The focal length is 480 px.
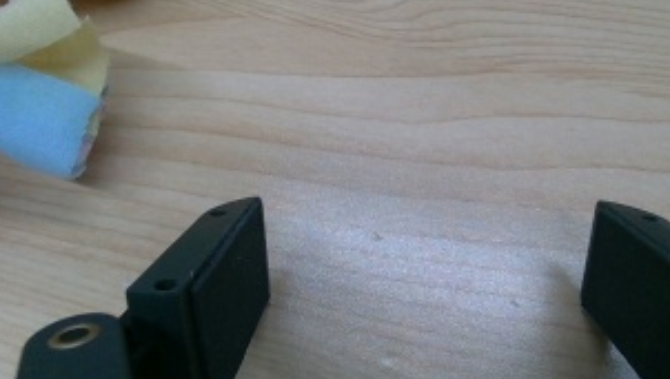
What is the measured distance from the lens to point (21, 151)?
0.11 metres

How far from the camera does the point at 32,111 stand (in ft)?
0.35

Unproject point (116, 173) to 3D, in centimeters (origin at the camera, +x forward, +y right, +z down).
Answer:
(12.5, -5.3, -0.4)

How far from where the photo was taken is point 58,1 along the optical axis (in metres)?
0.11

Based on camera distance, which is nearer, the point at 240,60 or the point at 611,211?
the point at 611,211

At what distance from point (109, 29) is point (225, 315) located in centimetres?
11.4

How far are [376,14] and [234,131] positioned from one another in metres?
0.06

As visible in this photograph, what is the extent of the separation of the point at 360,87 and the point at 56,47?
0.229 ft

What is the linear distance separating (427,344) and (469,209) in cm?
3.4

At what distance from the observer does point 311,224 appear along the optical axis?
4.44 inches

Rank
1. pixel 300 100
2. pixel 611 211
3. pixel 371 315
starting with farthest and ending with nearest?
pixel 300 100 > pixel 371 315 > pixel 611 211

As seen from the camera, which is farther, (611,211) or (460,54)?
(460,54)

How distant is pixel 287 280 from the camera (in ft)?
0.35

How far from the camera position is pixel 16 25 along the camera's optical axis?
0.11 m

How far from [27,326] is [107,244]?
2.2 centimetres

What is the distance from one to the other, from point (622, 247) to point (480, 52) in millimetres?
80

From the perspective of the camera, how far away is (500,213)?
110 mm

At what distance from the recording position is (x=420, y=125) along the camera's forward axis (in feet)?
0.41

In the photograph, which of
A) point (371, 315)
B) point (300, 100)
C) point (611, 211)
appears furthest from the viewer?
point (300, 100)

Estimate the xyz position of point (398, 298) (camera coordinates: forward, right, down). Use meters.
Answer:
(0.102, 0.014, 0.023)

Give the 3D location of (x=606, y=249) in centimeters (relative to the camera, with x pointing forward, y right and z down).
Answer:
(7.8, 4.7, 1.0)

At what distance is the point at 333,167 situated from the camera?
12.0cm

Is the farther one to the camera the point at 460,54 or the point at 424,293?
the point at 460,54
